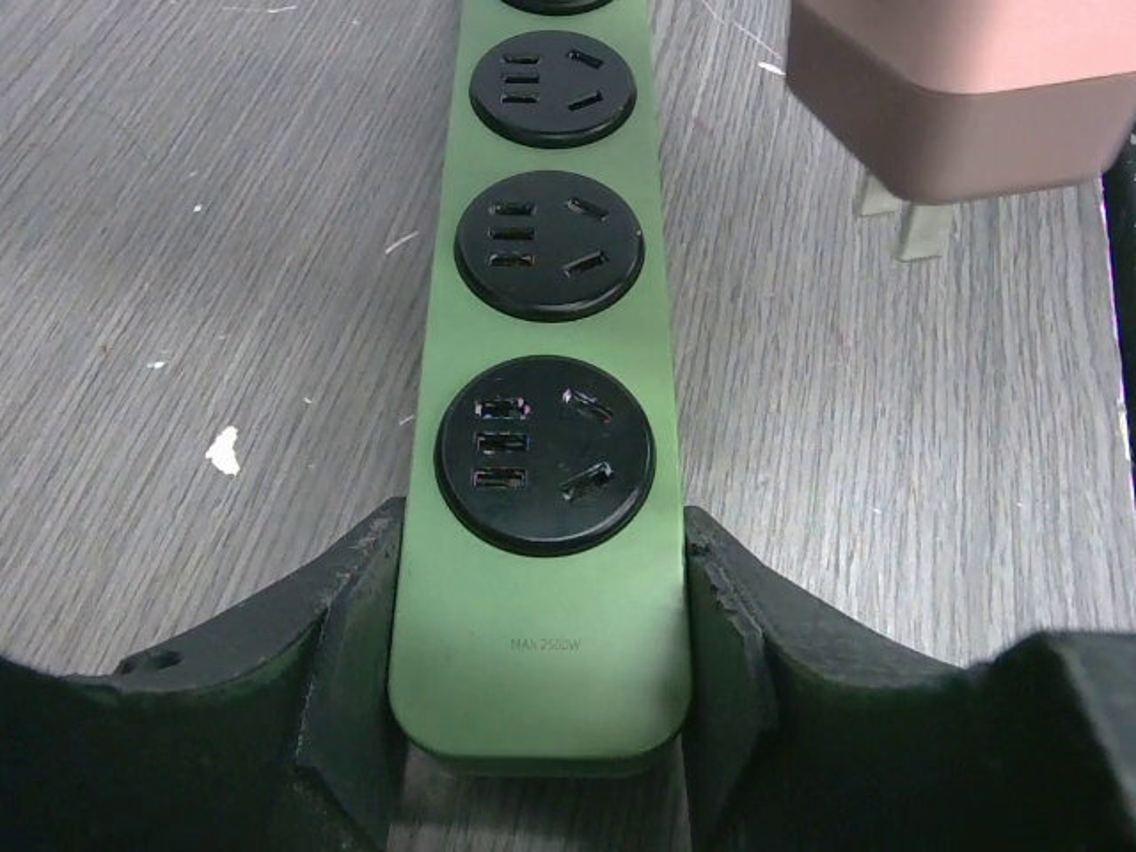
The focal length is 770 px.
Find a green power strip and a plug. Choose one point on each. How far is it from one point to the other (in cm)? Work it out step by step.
Green power strip: at (540, 629), depth ~ 11.4 cm
Plug: at (551, 231), depth ~ 14.7 cm
Gap in the image plane ~ 6.8 cm
Depth gap = 14.7 - 11.4 = 3.3 cm
Total distance = sqrt(gap in the image plane**2 + depth gap**2) = sqrt(6.8**2 + 3.3**2) = 7.6 cm
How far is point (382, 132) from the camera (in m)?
0.201
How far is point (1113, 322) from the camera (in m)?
0.189
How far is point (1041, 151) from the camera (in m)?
0.079
